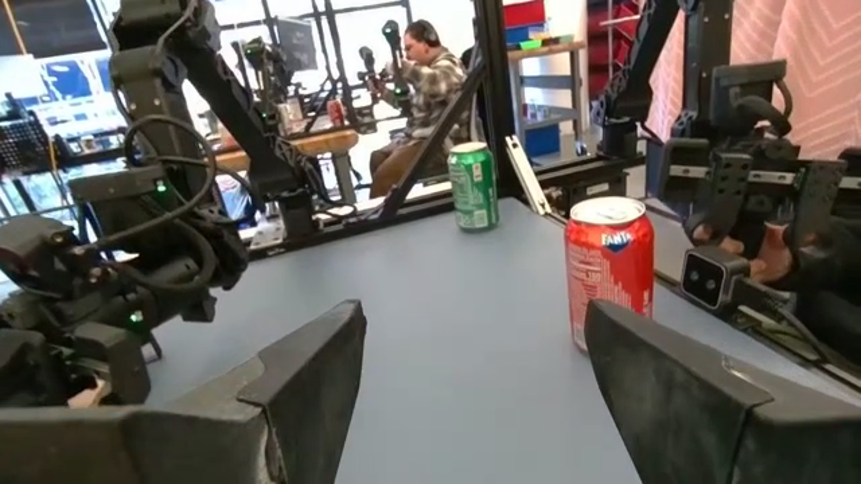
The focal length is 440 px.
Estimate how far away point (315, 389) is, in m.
0.07
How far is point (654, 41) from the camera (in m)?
0.69
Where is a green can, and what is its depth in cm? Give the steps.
Location: (471, 167)
Opposite edges: (467, 142), (481, 230)
Apparent size = sqrt((481 - 467)^2 + (230 - 142)^2) = 89 px
True size ≈ 12.9 cm
Depth = focal length * true size / apparent size = 440 * 12.9 / 89 = 63.8 cm
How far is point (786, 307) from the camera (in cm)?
35.0
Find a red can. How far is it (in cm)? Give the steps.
Location: (608, 233)
Opposite edges: (568, 274), (653, 270)
Apparent size = sqrt((653 - 568)^2 + (274 - 270)^2) = 85 px
True size ≈ 6.3 cm
Depth = focal length * true size / apparent size = 440 * 6.3 / 85 = 32.6 cm
